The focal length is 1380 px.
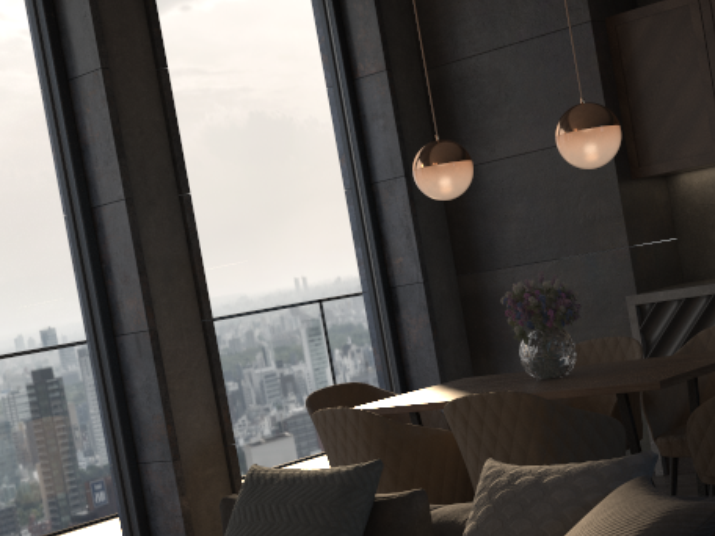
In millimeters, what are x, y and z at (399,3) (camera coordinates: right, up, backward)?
(242, 1503, -7958)

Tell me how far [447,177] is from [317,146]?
2.45 m

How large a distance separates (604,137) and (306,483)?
6.10 feet

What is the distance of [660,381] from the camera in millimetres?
4412

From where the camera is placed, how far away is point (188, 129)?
708cm

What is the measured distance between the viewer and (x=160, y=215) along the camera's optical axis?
6.54 metres

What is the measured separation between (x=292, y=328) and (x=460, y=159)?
2.28 metres

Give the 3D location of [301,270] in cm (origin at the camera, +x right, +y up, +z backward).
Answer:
(-29, -1, -751)

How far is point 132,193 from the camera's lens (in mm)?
6404

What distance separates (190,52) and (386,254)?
161cm

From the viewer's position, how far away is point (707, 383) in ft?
18.2

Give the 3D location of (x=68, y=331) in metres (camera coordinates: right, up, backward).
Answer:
(-1.30, -0.29, -6.42)

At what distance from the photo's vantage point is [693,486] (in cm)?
660

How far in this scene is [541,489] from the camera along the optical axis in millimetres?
3262

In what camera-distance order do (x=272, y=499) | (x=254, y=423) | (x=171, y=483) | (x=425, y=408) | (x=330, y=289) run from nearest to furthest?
(x=272, y=499), (x=425, y=408), (x=171, y=483), (x=254, y=423), (x=330, y=289)

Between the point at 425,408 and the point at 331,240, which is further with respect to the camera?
the point at 331,240

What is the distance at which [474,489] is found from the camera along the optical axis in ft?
14.8

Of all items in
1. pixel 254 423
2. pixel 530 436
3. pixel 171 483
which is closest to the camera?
pixel 530 436

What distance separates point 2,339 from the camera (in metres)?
6.18

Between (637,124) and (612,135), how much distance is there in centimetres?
242

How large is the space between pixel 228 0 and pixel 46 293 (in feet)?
6.46

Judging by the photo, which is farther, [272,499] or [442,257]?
[442,257]

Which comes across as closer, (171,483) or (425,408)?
(425,408)
